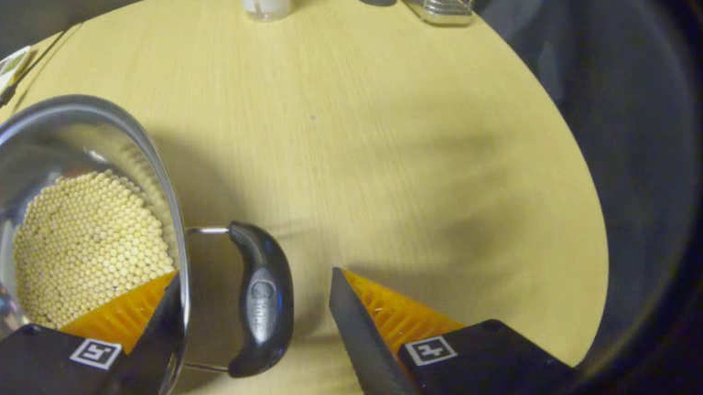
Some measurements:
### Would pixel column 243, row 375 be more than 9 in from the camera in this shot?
no

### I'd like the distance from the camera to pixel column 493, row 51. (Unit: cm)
Maybe 29.8 cm.

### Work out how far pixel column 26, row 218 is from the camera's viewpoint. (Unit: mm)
Around 143 mm.

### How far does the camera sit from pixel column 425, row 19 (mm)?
Depth: 294 mm.

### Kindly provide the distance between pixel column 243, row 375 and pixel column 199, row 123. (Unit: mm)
Around 217 mm, point to point.

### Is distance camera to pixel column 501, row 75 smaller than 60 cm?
yes

